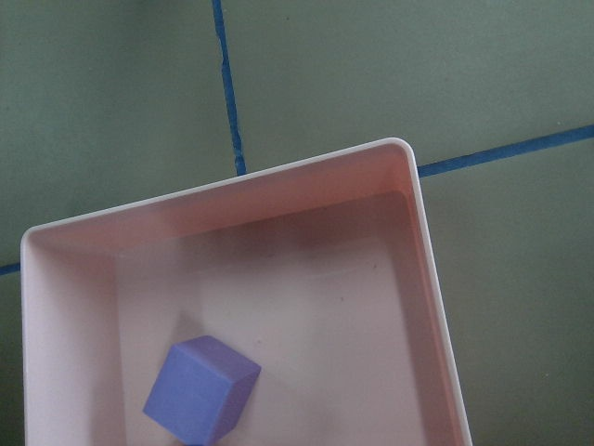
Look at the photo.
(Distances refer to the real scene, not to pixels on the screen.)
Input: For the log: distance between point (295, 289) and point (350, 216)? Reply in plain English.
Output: Straight line: 8.2 centimeters.
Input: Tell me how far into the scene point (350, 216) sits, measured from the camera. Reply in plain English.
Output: 38.1 centimeters from the camera.
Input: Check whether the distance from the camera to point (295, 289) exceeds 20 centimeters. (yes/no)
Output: yes
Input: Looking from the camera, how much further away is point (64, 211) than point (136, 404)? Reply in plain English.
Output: Something like 6.7 centimeters.
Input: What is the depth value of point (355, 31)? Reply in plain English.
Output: About 40.9 centimeters.
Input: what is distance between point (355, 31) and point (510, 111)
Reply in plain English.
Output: About 16.0 centimeters apart.
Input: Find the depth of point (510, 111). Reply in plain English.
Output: Roughly 35.6 centimeters.
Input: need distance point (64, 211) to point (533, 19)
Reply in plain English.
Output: I get 50.3 centimeters.
